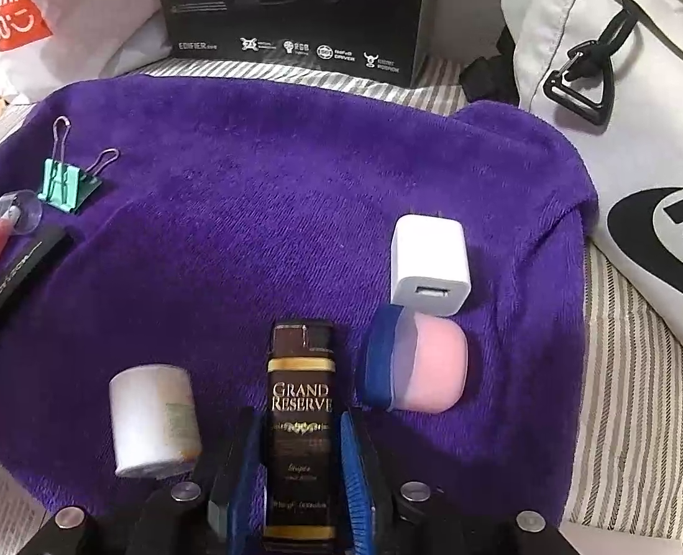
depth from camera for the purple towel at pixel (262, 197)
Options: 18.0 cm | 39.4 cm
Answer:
18.0 cm
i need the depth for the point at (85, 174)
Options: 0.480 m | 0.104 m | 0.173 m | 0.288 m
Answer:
0.173 m
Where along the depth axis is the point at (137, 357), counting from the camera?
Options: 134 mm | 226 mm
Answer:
134 mm
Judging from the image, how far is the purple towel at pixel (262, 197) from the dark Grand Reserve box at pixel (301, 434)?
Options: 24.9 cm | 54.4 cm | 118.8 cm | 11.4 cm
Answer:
11.4 cm
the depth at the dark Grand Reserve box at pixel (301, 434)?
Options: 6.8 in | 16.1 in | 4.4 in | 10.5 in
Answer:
4.4 in
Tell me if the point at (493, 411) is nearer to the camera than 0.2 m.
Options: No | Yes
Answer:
Yes
